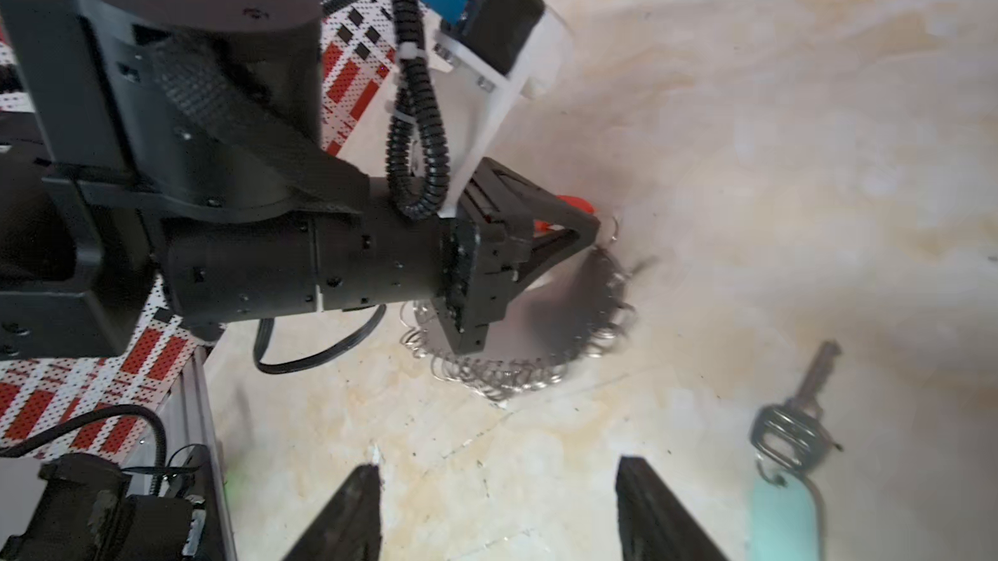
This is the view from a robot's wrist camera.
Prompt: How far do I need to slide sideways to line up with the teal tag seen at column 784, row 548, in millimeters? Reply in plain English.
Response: I need to move sideways to line up with the teal tag seen at column 784, row 548, and the move is 108 millimeters to the right.

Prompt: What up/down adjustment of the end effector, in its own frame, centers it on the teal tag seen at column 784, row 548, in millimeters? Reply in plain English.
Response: The up/down offset of the teal tag seen at column 784, row 548 from the tool axis, in the tool frame, is 76 millimeters down.

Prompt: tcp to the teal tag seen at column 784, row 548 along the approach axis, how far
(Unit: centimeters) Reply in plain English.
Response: Only counting the approach direction, the teal tag seen at column 784, row 548 is forward of the fingertip plane by 3.3 centimeters.

